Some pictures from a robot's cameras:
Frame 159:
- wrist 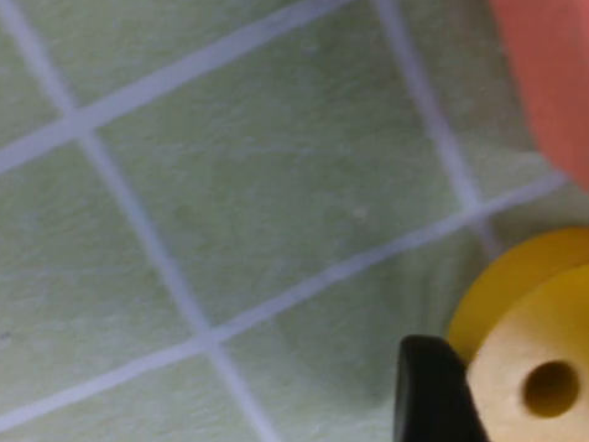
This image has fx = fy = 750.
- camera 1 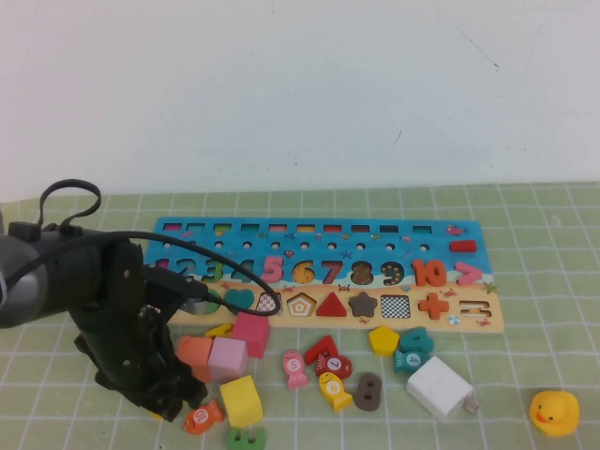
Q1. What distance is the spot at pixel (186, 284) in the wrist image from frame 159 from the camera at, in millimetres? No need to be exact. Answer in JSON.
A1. {"estimate_mm": 130}

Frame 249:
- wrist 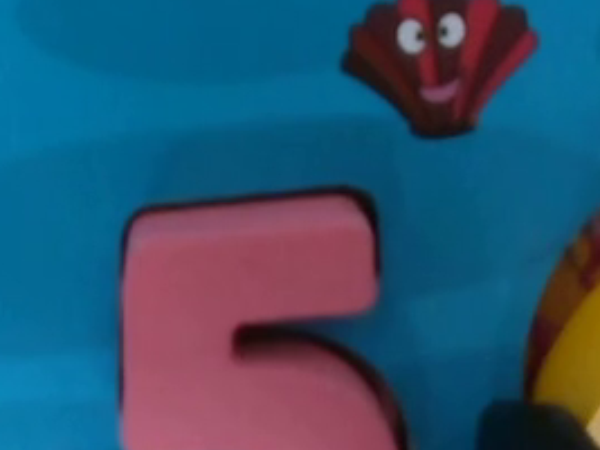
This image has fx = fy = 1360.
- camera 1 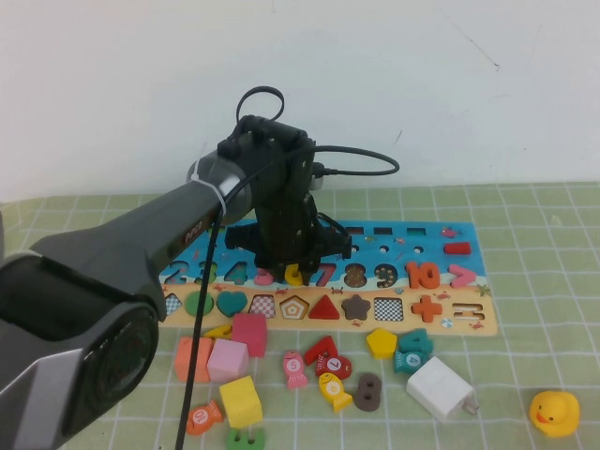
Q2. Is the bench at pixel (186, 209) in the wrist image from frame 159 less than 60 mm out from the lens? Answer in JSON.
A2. {"estimate": false}

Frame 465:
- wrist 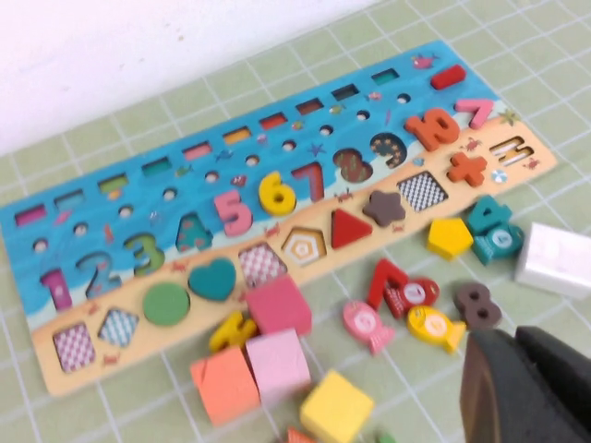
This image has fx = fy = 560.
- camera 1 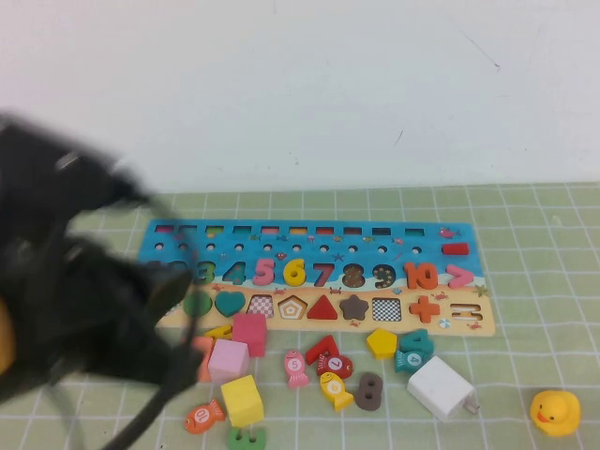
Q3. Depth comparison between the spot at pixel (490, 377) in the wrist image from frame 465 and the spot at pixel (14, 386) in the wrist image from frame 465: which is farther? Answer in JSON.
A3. {"estimate": "spot at pixel (14, 386) in the wrist image from frame 465"}

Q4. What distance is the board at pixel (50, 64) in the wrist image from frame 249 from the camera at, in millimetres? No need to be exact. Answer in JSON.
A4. {"estimate_mm": 119}

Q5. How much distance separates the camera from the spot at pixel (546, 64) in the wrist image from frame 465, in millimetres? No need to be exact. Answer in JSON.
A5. {"estimate_mm": 558}

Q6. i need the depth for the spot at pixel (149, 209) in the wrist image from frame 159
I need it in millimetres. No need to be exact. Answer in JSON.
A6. {"estimate_mm": 125}

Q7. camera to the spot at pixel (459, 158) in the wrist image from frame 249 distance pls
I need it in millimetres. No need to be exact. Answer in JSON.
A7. {"estimate_mm": 125}

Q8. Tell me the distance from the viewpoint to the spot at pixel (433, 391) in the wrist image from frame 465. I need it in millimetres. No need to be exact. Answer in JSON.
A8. {"estimate_mm": 388}

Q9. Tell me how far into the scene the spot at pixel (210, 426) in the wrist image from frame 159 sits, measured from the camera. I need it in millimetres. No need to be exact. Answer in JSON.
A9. {"estimate_mm": 140}

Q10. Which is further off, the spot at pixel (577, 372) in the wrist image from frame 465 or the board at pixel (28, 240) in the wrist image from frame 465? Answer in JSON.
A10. {"estimate": "board at pixel (28, 240) in the wrist image from frame 465"}

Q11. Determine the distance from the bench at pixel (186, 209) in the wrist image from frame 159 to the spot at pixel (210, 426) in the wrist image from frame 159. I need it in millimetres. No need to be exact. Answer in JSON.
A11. {"estimate_mm": 43}

